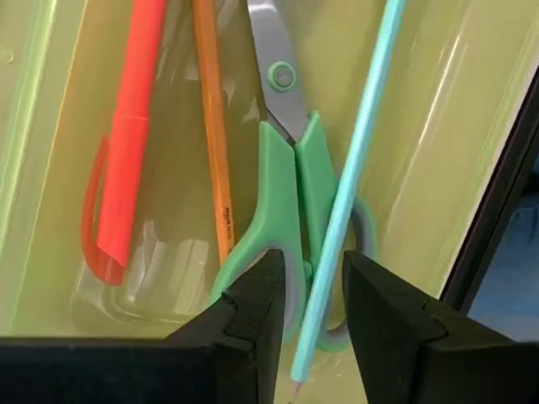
The red-orange marker @ 133,125 — how much sideways and how much up or down to line up in centimeters? Tell me briefly. Just 6.5 centimeters to the left and 3.8 centimeters up.
What do the fingertips have to move, sideways, up/down and forward/back, to reach the thin light-blue pencil @ 357,168 in centimeters? Reply in plain English. 1.9 centimeters to the right, 1.9 centimeters up and 4.8 centimeters forward, gripper frame.
how far do the fingers have to go forward to get to the orange pencil @ 215,147
I need it in centimeters. Tell me briefly. 4.3 centimeters from the fingertips.
